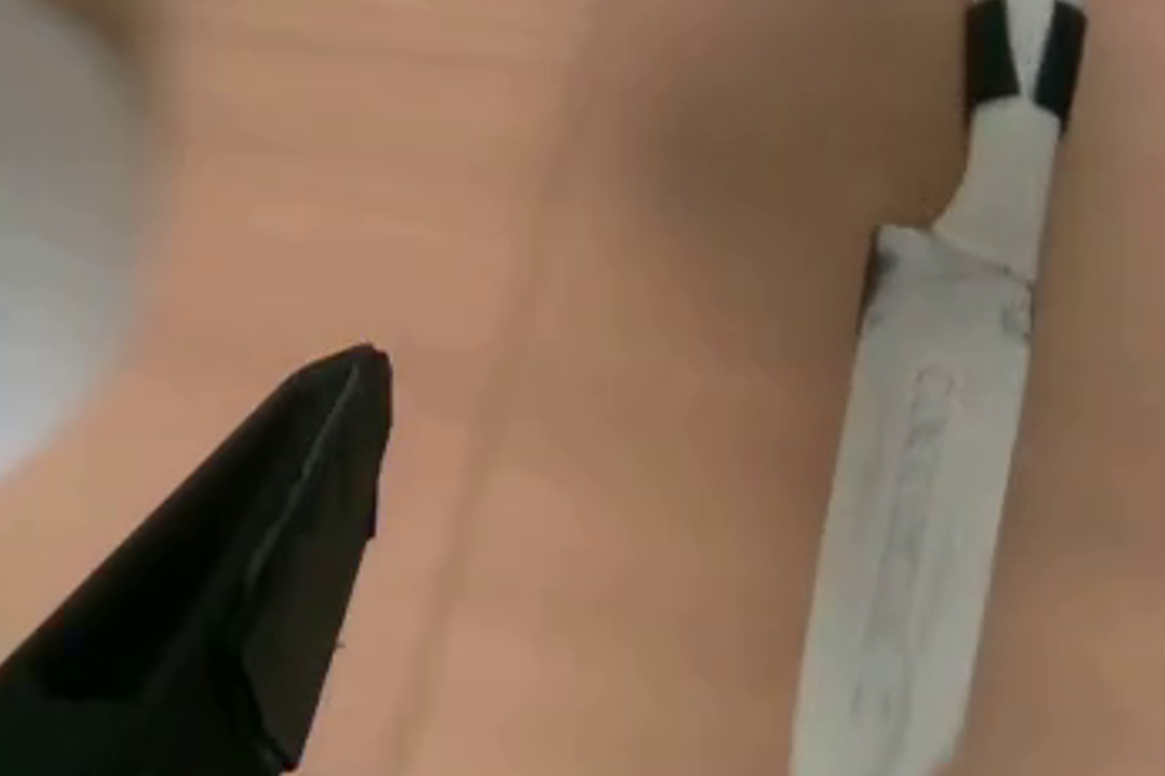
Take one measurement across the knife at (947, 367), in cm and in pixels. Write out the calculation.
Actual span ≈ 4.6 cm
Endpoints: (857, 352), (1023, 381)
Apparent span = sqrt((1023 - 857)^2 + (381 - 352)^2) = 169 px
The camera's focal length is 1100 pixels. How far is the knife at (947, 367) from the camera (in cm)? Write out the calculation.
Depth = focal length * actual span / apparent span = 1100 * 4.6 / 169 = 29.9 cm
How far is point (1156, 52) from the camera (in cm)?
33.9
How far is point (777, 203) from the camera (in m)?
0.33
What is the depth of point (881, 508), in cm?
29.5
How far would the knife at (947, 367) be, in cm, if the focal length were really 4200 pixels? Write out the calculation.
Depth = focal length * actual span / apparent span = 4200 * 4.6 / 169 = 114.3 cm
